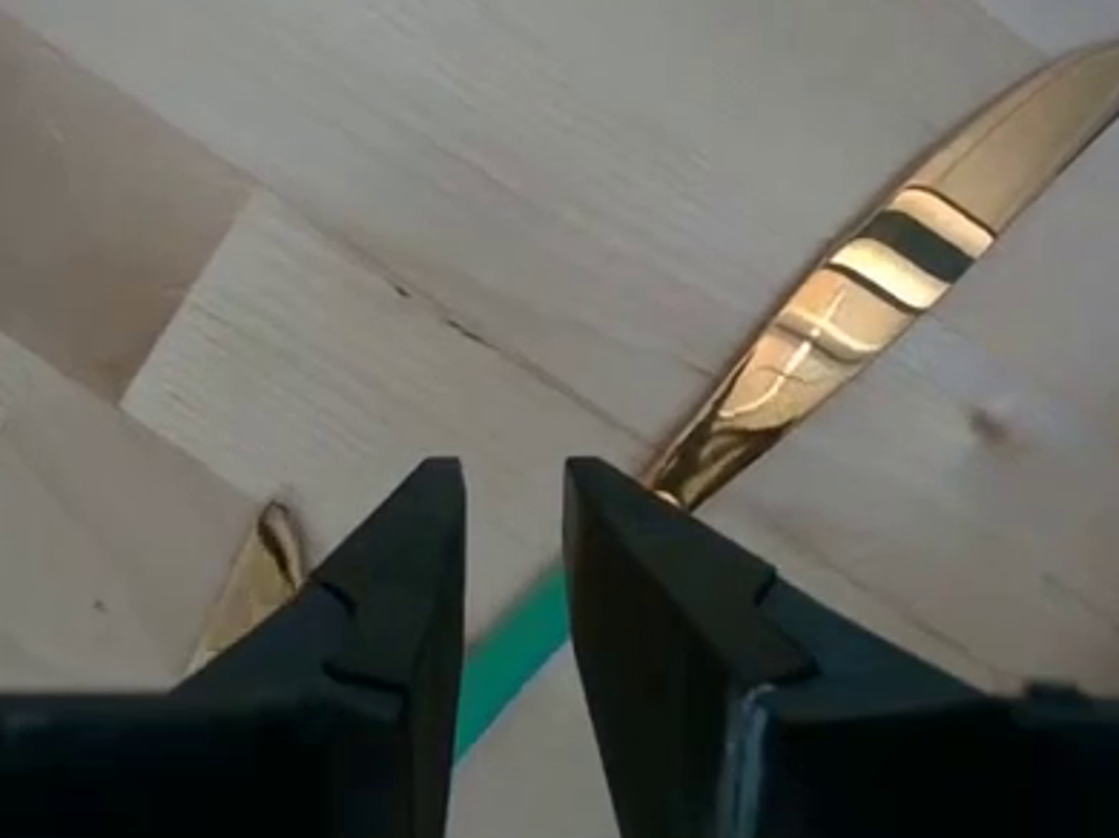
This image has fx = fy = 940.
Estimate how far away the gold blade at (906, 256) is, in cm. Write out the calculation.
True size ≈ 1.9 cm
Edges: (868, 218), (943, 293)
Size in the image = √((943 - 868)² + (293 - 218)²) = 106 px
Depth = focal length × true size / size in the image = 940 × 1.9 / 106 = 16.8 cm
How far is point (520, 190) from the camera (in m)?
0.164
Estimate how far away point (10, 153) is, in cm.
16.5
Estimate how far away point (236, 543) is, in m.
0.170
